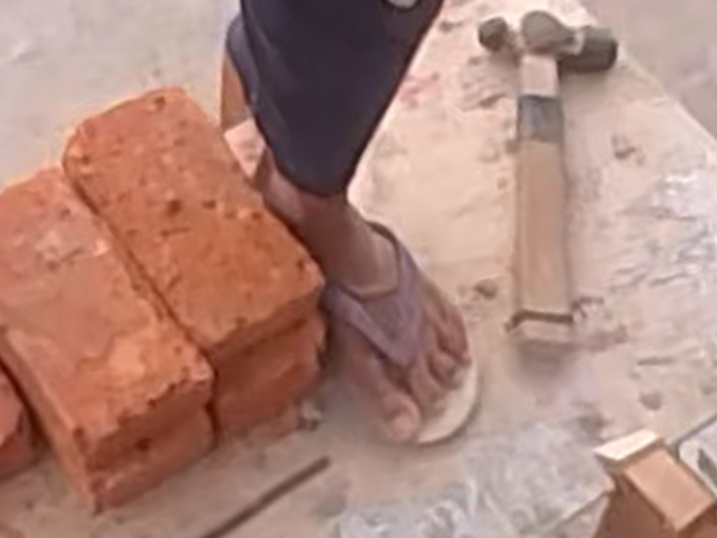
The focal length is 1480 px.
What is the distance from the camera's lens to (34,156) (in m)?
2.619

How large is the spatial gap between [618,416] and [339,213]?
25.3 centimetres

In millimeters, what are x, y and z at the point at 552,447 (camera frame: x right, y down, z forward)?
(138, 128, 1071)

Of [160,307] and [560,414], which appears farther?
[560,414]

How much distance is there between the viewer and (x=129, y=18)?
2.746m

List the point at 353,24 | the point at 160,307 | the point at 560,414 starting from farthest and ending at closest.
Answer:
the point at 560,414 > the point at 160,307 > the point at 353,24

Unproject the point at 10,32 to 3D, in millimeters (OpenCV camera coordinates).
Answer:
(-640, -437, 2687)

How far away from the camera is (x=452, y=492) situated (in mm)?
1047

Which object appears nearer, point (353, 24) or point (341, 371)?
point (353, 24)

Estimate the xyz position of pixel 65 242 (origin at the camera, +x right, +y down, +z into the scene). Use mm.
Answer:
(-199, -18, 990)

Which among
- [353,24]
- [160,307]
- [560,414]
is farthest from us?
[560,414]

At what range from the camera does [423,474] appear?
1050 millimetres

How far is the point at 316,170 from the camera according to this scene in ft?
3.281

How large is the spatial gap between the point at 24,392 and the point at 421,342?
28.8 centimetres

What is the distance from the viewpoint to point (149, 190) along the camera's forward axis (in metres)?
1.016

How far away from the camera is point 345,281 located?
1.044 m

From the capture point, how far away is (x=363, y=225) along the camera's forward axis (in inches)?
42.43

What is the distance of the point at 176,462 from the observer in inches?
40.16

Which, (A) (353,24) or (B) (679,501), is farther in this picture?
(B) (679,501)

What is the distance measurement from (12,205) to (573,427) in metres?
0.429

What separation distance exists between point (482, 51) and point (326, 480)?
398mm

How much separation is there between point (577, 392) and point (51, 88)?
70.14 inches

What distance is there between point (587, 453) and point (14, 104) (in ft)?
5.921
